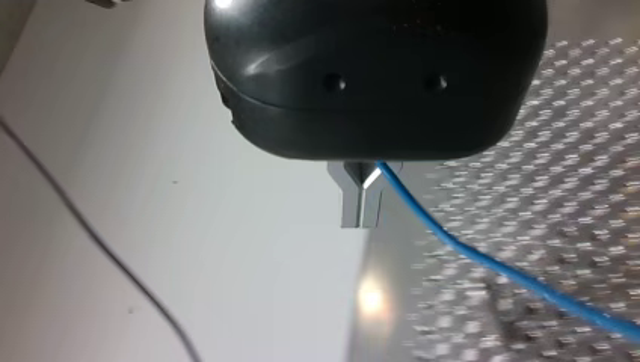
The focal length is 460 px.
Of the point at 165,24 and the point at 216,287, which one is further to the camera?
the point at 165,24

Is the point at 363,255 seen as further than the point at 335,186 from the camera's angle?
No

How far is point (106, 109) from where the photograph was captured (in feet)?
1.948

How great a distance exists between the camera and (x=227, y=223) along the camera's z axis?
45.6 centimetres

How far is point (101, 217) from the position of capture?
0.524 meters

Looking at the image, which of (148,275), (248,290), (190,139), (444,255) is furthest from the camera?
(190,139)

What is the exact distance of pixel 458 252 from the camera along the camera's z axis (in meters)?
0.359

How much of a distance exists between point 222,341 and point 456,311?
20.5 centimetres

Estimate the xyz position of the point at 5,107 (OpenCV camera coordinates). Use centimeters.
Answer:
(-47.3, -12.9, 67.8)

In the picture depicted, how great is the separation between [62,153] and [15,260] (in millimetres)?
143

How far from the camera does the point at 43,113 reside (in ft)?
2.100

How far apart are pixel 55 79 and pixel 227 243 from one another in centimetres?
42.1

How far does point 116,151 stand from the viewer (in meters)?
0.556

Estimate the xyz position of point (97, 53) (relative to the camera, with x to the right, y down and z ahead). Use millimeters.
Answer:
(-320, -199, 646)

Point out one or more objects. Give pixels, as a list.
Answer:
- blue cable [485, 261]

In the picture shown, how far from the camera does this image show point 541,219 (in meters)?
0.347

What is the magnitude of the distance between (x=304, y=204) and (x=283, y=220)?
26mm

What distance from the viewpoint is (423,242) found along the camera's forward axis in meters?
0.375
